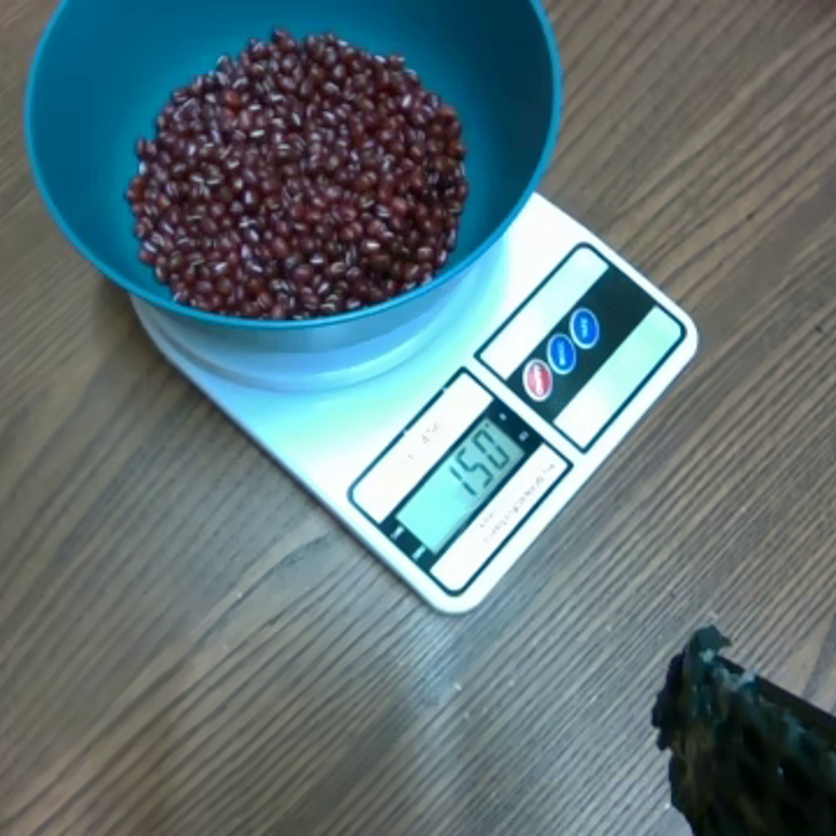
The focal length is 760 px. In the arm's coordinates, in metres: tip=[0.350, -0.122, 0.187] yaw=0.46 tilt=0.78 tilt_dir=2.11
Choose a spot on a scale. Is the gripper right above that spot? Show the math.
Scale: pixel (591, 349)
Where the gripper would land: (351, 675)
Gap right in the image ≈ 0.093 m
Gap up in the image ≈ 0.120 m
Image right, in the arm's axes = (cos(yaw), sin(yaw)) = (cos(0.46), sin(0.46)) = (0.896, 0.444)
Image up, in the arm's axes = (-sin(yaw), cos(yaw)) = (-0.444, 0.896)
Move = gap right × image right + gap up × image up = 0.093 × (0.896, 0.444) + 0.120 × (-0.444, 0.896) = (0.030, 0.149) m
Goal = tip + move = (0.350, -0.122) + (0.030, 0.149) = (0.380, 0.027) m
Distance to move = √(0.030² + 0.149²) = 0.152 m
Lined up (within 0.02 m)? 0.152 ≥ 0.02, so no
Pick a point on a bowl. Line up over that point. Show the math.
Bowl: pixel (73, 140)
Where the gripper would land: (351, 675)
Gap right in the image ≈ -0.092 m
Gap up in the image ≈ 0.174 m
Image right, in the arm's axes = (cos(yaw), sin(yaw)) = (cos(0.46), sin(0.46)) = (0.896, 0.444)
Image up, in the arm's axes = (-sin(yaw), cos(yaw)) = (-0.444, 0.896)
Move = gap right × image right + gap up × image up = -0.092 × (0.896, 0.444) + 0.174 × (-0.444, 0.896) = (-0.160, 0.115) m
Goal = tip + move = (0.350, -0.122) + (-0.160, 0.115) = (0.190, -0.007) m
Distance to move = √((-0.160)² + 0.115²) = 0.197 m
Lined up to begin with (within 0.02 m)? 0.197 ≥ 0.02, so no
